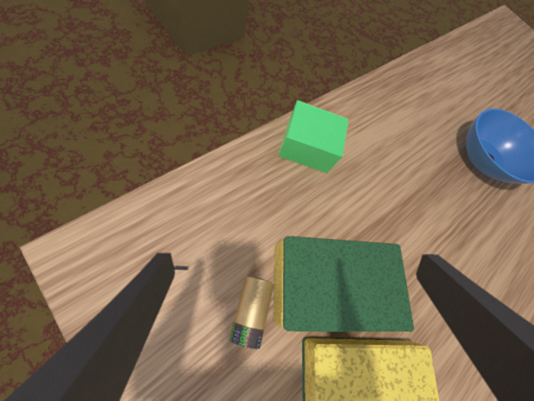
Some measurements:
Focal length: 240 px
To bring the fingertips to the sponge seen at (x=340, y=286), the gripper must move 47 mm right, 82 mm down and 70 mm forward.
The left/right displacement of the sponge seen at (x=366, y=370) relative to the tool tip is 65 mm right.
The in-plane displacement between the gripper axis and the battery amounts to 24 mm left and 96 mm down.
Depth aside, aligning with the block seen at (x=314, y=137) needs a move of 34 mm right and 19 mm up.
